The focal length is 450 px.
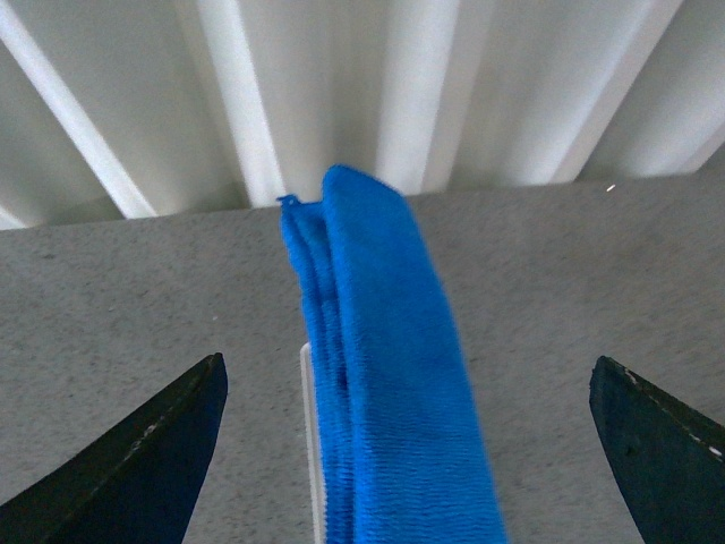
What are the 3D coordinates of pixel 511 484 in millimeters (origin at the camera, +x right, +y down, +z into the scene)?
(114, 156, 342)

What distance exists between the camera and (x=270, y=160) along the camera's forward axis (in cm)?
42.7

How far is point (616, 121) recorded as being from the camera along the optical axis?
50.3cm

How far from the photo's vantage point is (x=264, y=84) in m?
0.356

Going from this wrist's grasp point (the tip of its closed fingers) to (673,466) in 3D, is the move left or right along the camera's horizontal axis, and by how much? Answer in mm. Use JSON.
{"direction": "right", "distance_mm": 44}

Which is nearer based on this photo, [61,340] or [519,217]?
[61,340]

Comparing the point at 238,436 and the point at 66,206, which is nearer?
the point at 238,436

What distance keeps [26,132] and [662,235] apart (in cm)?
64.9

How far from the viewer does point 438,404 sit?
24.4cm

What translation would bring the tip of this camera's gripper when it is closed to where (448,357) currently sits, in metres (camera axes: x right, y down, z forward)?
(0.042, 0.025, 0.166)

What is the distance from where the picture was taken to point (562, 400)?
0.379 meters

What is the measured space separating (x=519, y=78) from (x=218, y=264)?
34.1cm

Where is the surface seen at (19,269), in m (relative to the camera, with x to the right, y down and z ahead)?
(-0.342, -0.010, 0.446)

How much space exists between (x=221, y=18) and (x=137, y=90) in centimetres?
10.6

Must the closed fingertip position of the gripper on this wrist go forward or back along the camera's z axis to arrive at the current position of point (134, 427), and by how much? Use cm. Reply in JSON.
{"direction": "back", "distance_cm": 2.7}

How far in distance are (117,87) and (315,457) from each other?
1.087 ft

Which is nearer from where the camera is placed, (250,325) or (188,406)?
(188,406)

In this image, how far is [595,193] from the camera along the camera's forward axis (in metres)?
0.516

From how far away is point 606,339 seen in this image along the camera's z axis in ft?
1.351

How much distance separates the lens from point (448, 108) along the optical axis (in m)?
0.409

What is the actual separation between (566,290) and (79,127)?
46.0 centimetres

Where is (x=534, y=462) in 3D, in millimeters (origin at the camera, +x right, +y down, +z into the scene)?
(135, 144, 351)

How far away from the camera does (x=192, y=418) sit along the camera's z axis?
8.3 centimetres

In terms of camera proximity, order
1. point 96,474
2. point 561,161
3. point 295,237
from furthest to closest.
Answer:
point 561,161
point 295,237
point 96,474

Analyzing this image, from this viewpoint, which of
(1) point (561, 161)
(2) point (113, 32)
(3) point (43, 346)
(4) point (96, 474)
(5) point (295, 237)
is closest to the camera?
(4) point (96, 474)

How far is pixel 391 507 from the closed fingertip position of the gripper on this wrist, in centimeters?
11.7

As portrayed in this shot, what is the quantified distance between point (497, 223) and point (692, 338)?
0.687 feet
